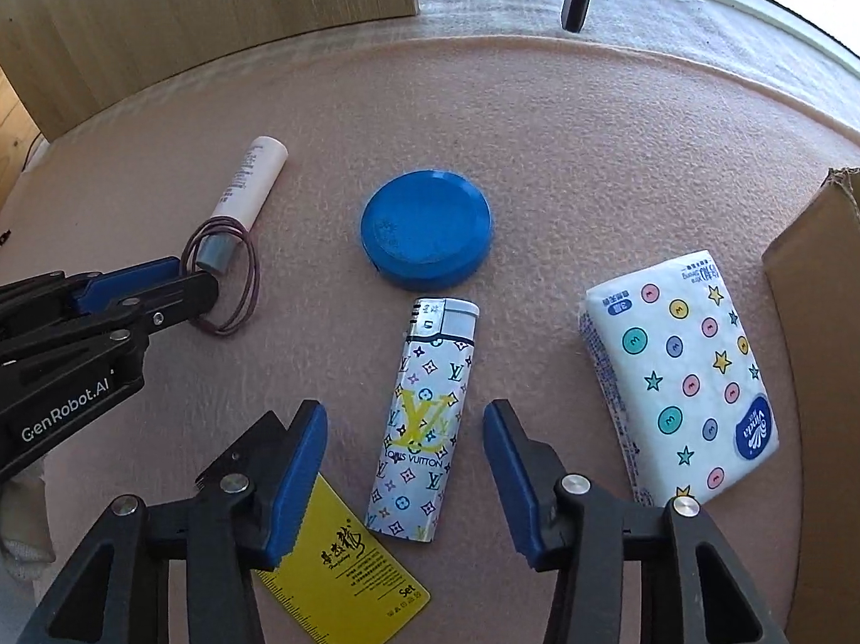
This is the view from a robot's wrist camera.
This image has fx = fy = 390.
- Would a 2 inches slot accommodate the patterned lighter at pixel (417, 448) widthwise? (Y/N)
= Y
